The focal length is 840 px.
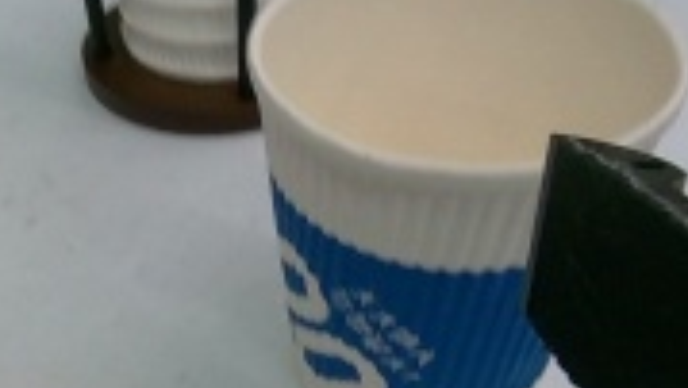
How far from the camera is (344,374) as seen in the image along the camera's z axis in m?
0.186

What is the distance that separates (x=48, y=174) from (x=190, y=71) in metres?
0.063

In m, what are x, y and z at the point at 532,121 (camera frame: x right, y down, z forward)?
(0.040, -0.016, 0.200)

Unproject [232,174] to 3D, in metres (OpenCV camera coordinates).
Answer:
(-0.037, -0.006, 0.276)

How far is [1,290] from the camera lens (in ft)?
0.752

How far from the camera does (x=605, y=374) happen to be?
0.098m

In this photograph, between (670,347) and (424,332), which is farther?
(424,332)

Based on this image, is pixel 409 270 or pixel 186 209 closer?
pixel 409 270

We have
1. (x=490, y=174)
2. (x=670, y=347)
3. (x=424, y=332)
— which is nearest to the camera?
(x=670, y=347)

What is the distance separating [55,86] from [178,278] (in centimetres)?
12.0

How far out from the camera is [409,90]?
0.665 feet

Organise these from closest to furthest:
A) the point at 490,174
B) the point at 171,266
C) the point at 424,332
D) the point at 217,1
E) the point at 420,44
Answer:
the point at 490,174, the point at 424,332, the point at 420,44, the point at 171,266, the point at 217,1

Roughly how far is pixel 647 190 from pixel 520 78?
0.351 ft

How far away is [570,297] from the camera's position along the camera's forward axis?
0.347ft

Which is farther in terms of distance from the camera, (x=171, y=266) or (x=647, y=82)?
(x=171, y=266)

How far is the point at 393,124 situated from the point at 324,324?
5.4 centimetres

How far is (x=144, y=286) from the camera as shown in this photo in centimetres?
23.4

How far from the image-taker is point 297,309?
18.5cm

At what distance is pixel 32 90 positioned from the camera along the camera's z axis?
1.024ft

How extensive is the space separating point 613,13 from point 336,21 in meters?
0.054

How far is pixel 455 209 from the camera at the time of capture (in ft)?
0.476

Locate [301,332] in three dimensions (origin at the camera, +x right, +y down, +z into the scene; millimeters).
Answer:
(-10, 32, 191)
